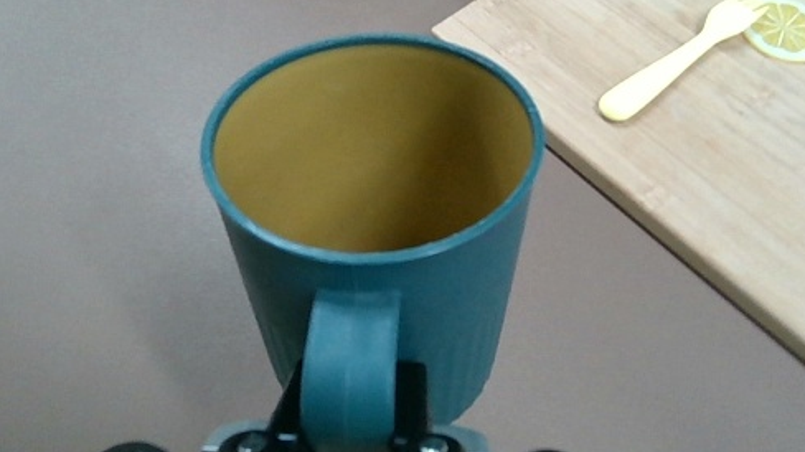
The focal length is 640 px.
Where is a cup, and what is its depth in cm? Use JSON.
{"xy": [370, 162], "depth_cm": 20.6}
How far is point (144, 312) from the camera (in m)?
0.359
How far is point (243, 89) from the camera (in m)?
0.162
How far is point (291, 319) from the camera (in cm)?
14.7
